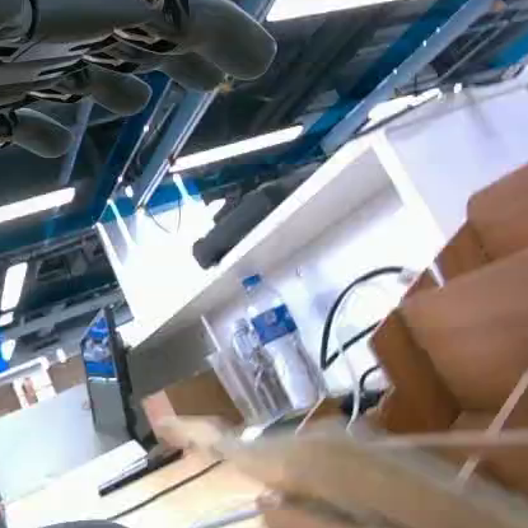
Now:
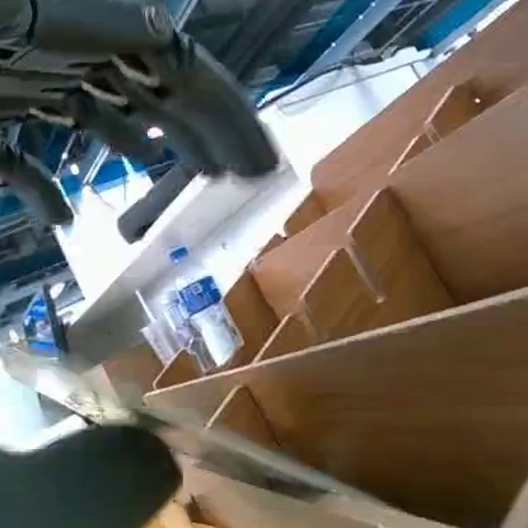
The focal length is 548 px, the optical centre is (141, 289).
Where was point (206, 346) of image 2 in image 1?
[278, 377]
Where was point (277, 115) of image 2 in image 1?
[384, 141]
